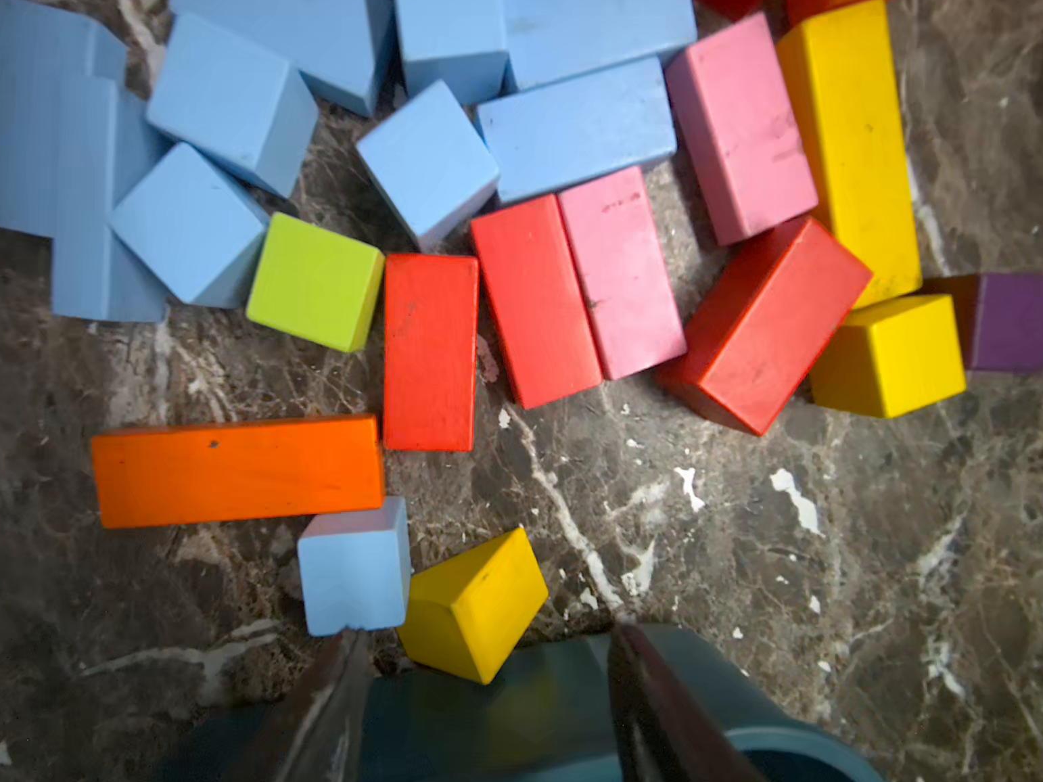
the orange bar @ (273,469) width, estimated:
1.2 inches.
the blue cube @ (431,167) depth value:
5.1 inches.
depth to the orange bar @ (273,469):
5.9 inches.
object length the orange bar @ (273,469):
3.6 inches.
